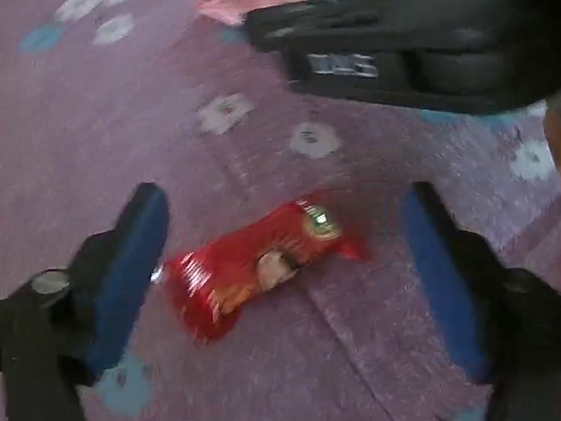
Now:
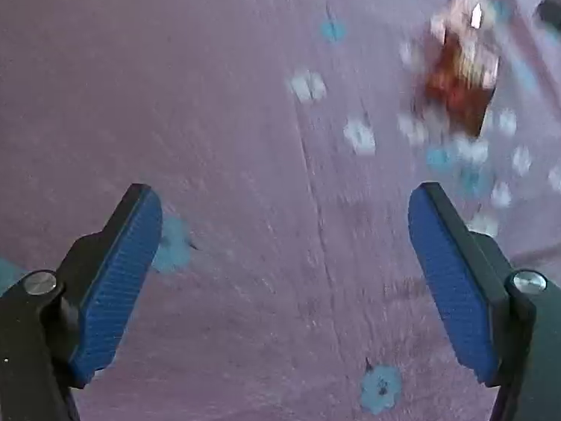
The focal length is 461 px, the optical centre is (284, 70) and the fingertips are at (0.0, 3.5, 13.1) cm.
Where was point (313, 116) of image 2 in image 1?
[240, 143]
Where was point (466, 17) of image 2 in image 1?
out of view
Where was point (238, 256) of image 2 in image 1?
[207, 360]
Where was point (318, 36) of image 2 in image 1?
[218, 44]
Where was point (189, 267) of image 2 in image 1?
[155, 401]
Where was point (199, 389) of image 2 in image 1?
out of view
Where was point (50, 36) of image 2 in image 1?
out of view
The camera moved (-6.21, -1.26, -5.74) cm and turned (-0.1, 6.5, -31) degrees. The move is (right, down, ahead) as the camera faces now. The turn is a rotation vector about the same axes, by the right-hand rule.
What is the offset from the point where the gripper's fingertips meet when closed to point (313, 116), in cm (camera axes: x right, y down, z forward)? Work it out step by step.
Same point in image 1: (240, 143)
Lens distortion: small
With the camera's turn undone = (240, 143) rotated by (0.1, -6.5, 31) degrees = (157, 96)
Parallax in x = 157 - 313 = -156 px
Pixels from centre = 157 - 284 = -127 px
Depth = (focal length * move right - pixels from centre * move ahead) / parallax = (461 * (-6.21) - (-127) * (-5.74)) / (-156) = (-2862.81 - 728.98) / (-156) = -3591.79 / (-156) = 23.0 cm
Right of the camera = (x - centre x) * depth / focal length = (313 - 284) * 23.0 / 461 = 1.4 cm
Down from the camera = (y - centre y) * depth / focal length = (116 - 70) * 23.0 / 461 = 2.3 cm
From the fingertips = (right, down, depth) - fingertips = (1.4, 2.3, 23.0) - (0.0, 3.5, 13.1) = (1.4, -1.2, 9.9) cm
Would the fingertips close on that exact spot? no
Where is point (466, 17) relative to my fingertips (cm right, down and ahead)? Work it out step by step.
Same point in image 1: out of view, so can't triangulate
Estimated depth ≈ 32.7 cm
Right of the camera ≈ 13.7 cm
Down from the camera ≈ -4.0 cm
From the fingertips = (right, down, depth) - fingertips = (13.7, -4.0, 32.7) - (0.0, 3.5, 13.1) = (13.7, -7.5, 19.6) cm
Would the fingertips close on that exact spot? no
